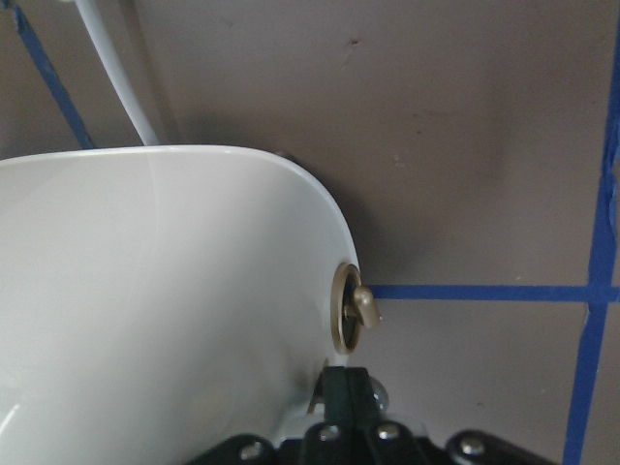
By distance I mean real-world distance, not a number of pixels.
measured distance pixel (542,241) to pixel (505,32) = 93 millimetres
pixel (505,32) camera depth = 155 millimetres
pixel (149,141) observed depth = 214 millimetres
pixel (527,299) range from camera = 220 millimetres
distance from pixel (601,361) to pixel (527,299) = 56 millimetres
